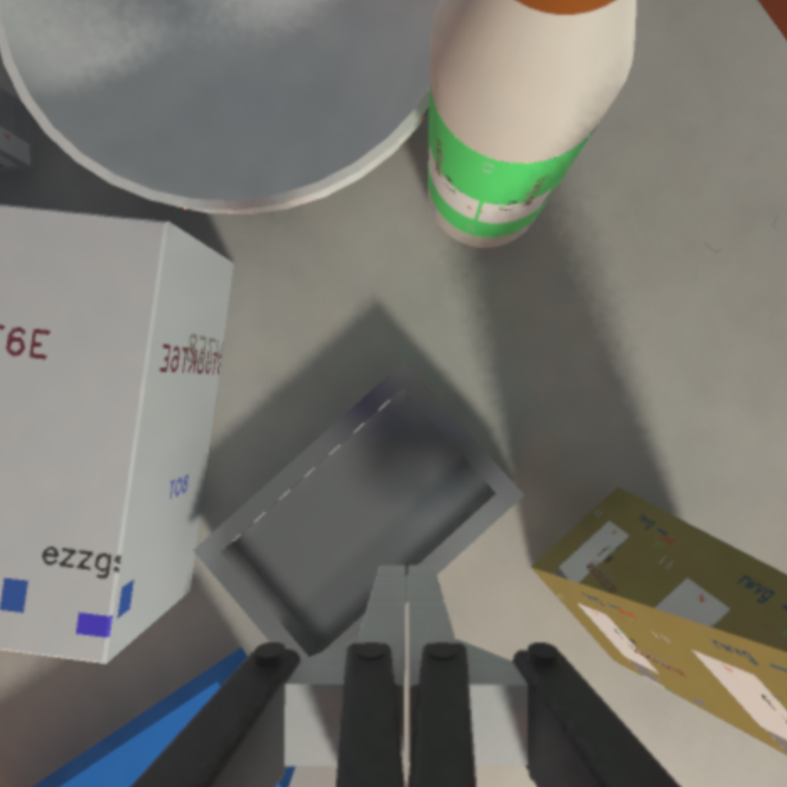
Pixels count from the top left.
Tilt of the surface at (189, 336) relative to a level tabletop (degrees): 90°
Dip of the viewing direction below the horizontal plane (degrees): 87°
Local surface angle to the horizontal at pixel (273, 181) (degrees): 43°
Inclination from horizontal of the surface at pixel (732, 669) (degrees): 74°
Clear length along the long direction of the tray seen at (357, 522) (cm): 9 cm
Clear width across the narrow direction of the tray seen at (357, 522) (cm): 5 cm
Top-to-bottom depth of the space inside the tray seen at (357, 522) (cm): 1 cm
